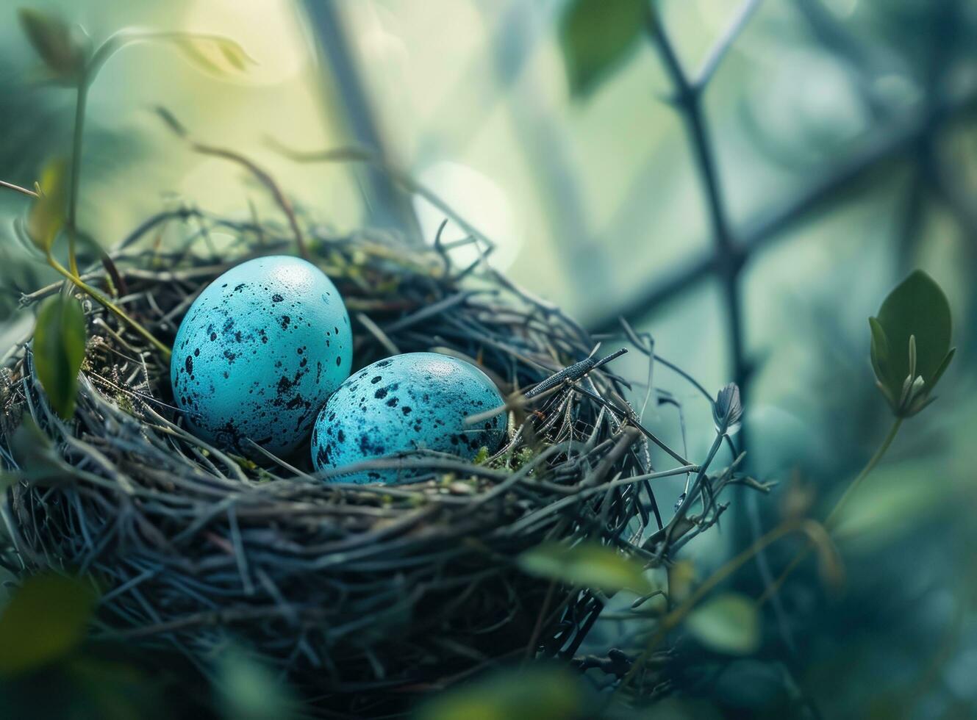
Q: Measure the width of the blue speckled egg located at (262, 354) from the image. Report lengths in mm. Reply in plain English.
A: Around 20 millimeters across.
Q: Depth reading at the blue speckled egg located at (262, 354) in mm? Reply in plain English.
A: The blue speckled egg located at (262, 354) sits about 109 millimeters away.
